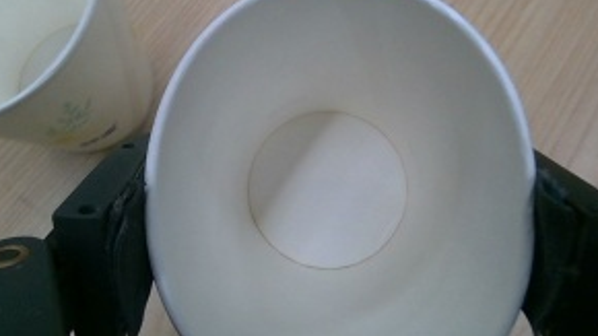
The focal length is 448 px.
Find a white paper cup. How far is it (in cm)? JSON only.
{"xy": [341, 198], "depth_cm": 14.1}
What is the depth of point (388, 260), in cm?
12.0
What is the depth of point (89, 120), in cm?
13.4
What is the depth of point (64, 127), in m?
0.127
